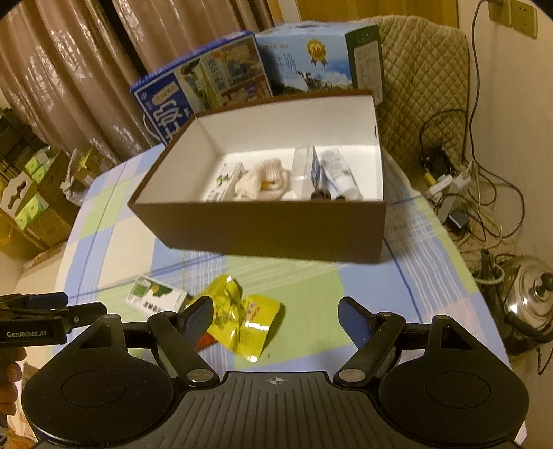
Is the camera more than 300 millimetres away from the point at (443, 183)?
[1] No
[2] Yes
2
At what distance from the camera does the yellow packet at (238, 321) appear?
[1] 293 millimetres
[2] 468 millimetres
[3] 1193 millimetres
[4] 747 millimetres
1
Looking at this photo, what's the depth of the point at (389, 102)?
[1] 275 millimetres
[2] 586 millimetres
2
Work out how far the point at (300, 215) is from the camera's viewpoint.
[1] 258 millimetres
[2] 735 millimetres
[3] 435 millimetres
1
